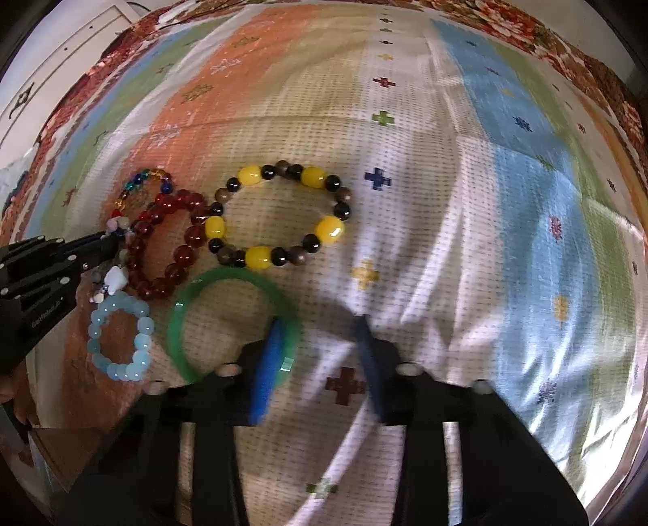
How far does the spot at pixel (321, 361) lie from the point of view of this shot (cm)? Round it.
I'd estimate 11 centimetres.
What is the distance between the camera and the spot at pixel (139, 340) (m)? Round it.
Its depth is about 0.12 metres.
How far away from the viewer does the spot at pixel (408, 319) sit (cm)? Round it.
I'd say 11 centimetres.
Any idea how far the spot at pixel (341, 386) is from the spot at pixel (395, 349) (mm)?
It's about 38 millimetres.
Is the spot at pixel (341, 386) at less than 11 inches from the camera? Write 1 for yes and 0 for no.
1
